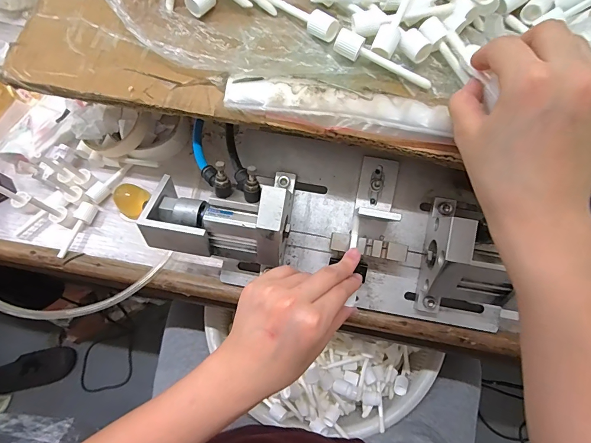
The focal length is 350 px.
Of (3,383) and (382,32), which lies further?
(3,383)

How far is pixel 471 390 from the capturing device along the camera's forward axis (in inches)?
20.78

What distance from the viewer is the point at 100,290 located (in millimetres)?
1017

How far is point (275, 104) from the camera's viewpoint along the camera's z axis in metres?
0.272

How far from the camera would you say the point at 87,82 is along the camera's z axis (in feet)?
1.016

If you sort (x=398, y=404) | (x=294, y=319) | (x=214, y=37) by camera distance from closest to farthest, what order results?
(x=294, y=319)
(x=214, y=37)
(x=398, y=404)

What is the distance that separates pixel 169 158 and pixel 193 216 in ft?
0.464

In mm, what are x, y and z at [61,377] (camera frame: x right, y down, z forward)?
(-668, 446, 1017)

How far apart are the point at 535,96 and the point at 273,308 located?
19.8 cm

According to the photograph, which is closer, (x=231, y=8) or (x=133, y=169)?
(x=231, y=8)

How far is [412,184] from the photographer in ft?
1.143

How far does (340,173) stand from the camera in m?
0.355

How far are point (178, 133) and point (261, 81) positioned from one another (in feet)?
0.573

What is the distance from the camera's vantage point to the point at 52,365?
1006 mm

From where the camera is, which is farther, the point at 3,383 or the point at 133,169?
the point at 3,383

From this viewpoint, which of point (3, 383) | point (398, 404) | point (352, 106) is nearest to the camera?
point (352, 106)

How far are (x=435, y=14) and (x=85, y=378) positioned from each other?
120.9cm

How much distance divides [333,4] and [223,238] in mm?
230

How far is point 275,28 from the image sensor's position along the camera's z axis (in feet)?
1.014

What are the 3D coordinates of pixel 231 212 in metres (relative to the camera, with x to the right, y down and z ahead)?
(-0.055, -0.007, 0.303)

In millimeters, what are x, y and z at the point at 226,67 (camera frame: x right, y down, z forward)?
(-56, -127, 290)

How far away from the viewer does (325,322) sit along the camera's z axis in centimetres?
24.7

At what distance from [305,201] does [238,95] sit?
0.124 m
